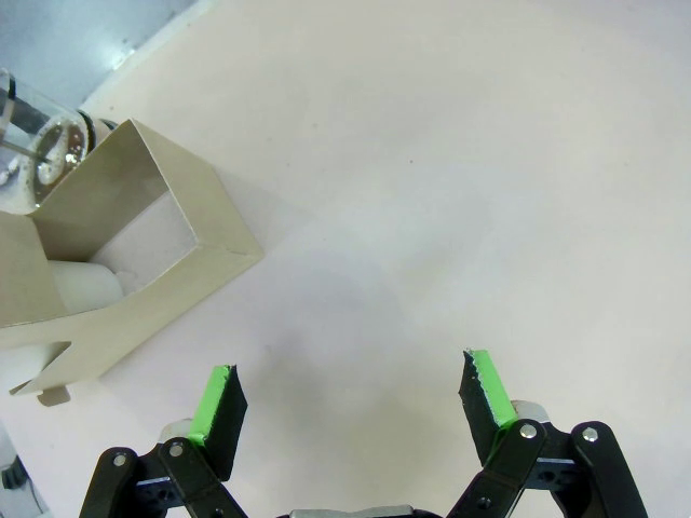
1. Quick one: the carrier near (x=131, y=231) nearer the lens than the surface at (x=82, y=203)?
No
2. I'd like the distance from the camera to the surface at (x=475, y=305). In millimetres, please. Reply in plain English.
The estimated depth of the surface at (x=475, y=305) from the camera is 232 millimetres.
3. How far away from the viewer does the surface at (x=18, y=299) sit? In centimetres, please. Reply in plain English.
Measured from the camera, the surface at (x=18, y=299) is 13.2 centimetres away.
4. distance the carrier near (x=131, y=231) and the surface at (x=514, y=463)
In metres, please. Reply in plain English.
The distance of the carrier near (x=131, y=231) from the surface at (x=514, y=463) is about 0.285 metres.
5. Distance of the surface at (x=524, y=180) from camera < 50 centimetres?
Yes
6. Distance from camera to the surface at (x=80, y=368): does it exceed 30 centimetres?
No
